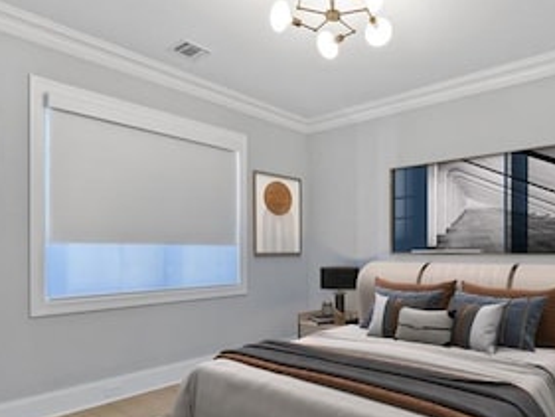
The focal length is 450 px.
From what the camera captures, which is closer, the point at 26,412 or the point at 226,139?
the point at 26,412

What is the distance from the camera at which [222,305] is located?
453cm

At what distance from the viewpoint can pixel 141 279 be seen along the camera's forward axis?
162 inches

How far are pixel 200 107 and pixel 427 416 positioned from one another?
3.57 meters

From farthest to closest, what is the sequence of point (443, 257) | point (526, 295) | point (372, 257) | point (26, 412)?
point (372, 257), point (443, 257), point (26, 412), point (526, 295)

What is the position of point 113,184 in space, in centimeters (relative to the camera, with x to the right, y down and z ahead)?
(-123, -15, 400)

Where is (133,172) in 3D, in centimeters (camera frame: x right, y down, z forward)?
(-111, -25, 412)

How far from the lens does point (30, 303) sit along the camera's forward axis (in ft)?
11.5

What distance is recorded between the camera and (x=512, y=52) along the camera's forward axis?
3.34m

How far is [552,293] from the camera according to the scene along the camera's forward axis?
271 centimetres

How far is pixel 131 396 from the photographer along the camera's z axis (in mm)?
3805

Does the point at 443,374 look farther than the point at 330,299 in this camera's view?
No

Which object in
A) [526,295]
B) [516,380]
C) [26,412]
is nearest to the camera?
[516,380]

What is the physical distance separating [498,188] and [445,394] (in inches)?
94.2

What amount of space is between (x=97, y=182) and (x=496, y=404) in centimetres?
334

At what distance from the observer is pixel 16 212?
3504 millimetres

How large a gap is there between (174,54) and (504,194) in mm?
2929

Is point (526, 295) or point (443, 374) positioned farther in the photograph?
point (526, 295)

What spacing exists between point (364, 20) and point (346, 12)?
38 cm

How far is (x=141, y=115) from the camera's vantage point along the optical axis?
4123 mm

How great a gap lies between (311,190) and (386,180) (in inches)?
42.2

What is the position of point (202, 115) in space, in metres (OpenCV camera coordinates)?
(-0.60, -0.82, 4.53)

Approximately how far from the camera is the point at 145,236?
414cm
